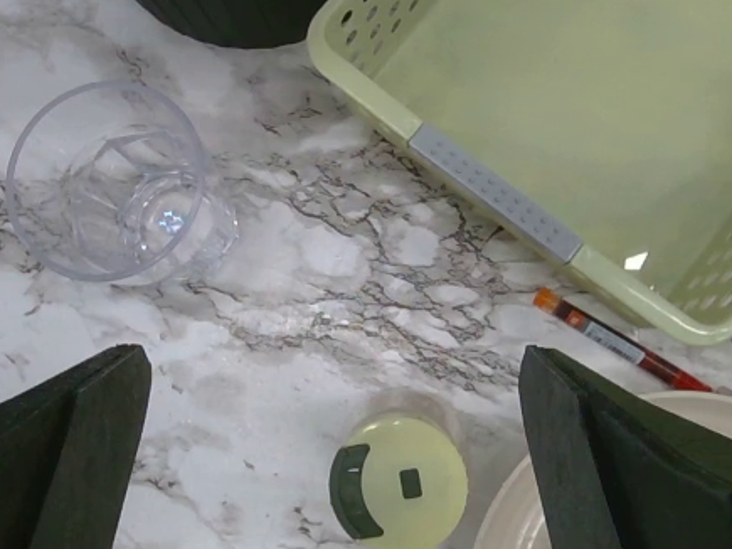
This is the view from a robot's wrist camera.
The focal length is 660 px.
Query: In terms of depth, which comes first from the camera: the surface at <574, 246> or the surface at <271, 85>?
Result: surface at <574, 246>
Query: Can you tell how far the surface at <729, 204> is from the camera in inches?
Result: 13.1
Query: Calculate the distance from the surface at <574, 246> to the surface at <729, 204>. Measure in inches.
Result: 5.2
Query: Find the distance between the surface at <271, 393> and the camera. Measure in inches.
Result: 13.3
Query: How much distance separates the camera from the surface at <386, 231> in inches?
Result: 13.6
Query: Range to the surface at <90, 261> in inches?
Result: 13.4
